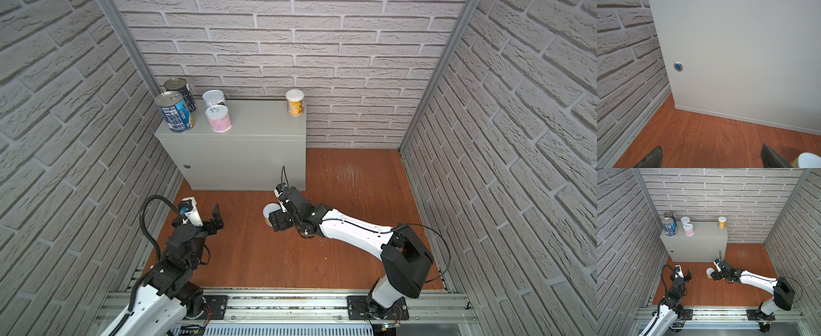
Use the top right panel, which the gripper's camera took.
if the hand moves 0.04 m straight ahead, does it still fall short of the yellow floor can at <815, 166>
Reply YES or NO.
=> YES.
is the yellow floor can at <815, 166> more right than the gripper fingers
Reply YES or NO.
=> YES.
